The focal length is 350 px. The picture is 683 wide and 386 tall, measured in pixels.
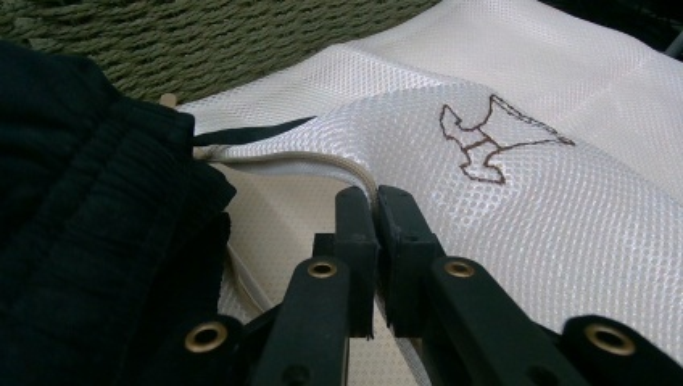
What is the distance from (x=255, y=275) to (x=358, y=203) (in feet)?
0.381

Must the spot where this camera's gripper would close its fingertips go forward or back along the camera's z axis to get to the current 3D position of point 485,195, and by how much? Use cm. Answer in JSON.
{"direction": "forward", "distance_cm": 5.7}

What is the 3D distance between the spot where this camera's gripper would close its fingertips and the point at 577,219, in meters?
0.124

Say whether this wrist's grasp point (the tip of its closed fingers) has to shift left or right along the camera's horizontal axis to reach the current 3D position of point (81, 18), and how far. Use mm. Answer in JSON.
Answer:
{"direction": "left", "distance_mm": 153}

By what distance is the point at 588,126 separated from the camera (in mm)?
267

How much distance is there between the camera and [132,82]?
23.2 centimetres

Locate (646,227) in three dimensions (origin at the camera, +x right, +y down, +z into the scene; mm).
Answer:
(152, 17, 172)

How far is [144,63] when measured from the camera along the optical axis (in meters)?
0.229

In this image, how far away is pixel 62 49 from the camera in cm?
19.8

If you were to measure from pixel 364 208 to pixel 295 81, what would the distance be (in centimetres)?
22.2

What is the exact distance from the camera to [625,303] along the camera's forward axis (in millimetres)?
162

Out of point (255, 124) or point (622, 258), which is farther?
point (255, 124)

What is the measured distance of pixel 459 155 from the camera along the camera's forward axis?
0.576ft

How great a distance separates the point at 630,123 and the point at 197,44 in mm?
330

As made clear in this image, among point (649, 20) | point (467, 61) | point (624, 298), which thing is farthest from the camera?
point (649, 20)

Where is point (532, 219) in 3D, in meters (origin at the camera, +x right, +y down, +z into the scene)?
(0.093, 0.013, 0.169)

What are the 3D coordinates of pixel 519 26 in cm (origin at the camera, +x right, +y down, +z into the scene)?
(18.3, -17.0, 35.6)

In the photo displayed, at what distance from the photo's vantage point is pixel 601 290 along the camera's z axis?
16.3 cm

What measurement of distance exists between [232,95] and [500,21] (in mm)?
282

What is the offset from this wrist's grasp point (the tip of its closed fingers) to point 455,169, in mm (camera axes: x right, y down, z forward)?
(47, -18, 60)

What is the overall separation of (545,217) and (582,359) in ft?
0.438

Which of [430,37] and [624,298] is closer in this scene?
[624,298]

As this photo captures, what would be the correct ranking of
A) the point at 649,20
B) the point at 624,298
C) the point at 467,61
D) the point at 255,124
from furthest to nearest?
the point at 649,20, the point at 467,61, the point at 255,124, the point at 624,298

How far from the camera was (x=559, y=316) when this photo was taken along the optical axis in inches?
6.31

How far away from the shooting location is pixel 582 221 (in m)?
0.172

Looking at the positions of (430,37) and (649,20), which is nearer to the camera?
(430,37)

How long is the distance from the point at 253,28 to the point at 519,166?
8.15 inches
